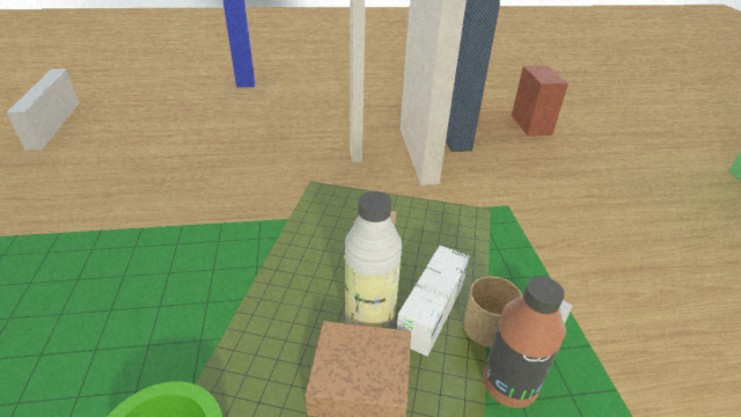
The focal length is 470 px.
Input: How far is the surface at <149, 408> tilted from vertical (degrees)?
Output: 0
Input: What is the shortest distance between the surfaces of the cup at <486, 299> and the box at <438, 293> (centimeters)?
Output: 1.7
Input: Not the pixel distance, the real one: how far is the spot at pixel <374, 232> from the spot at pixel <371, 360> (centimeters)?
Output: 12.4
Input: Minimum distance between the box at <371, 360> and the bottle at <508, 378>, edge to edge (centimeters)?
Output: 7.6
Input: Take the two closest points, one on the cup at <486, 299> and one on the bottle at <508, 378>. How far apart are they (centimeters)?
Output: 1.3
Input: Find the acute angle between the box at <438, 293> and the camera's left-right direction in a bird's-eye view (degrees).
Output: 62
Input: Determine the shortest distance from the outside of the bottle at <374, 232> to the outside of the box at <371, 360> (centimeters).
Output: 0.8
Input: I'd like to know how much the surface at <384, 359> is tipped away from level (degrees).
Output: 0
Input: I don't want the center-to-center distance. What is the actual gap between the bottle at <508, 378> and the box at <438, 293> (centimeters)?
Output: 5.7
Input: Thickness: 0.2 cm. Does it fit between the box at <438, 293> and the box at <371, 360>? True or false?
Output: true
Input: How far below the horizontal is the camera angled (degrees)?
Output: 38
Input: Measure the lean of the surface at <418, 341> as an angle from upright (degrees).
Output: 0
